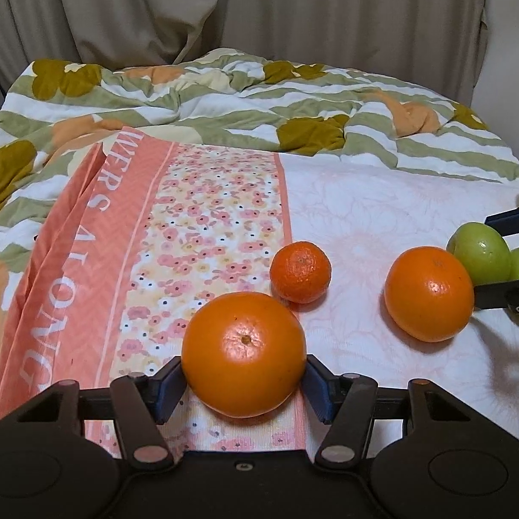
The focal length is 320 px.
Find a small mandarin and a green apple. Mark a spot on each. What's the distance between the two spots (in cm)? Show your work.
Small mandarin: pixel (300, 272), depth ≈ 17.4 cm
Green apple: pixel (482, 252), depth ≈ 16.1 cm
Difference across the image ≈ 12.3 cm
Depth difference = 17.4 − 16.1 = 1.3 cm
Straight-line distance = √(difference across the image² + depth difference²) = √(12.3² + 1.3²) = 12.4 cm
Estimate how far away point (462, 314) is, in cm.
15.1
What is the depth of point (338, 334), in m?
0.18
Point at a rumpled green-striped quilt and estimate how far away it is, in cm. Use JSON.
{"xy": [159, 92], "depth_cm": 72.8}
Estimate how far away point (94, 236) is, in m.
0.23
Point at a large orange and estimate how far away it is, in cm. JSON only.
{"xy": [244, 354], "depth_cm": 12.2}
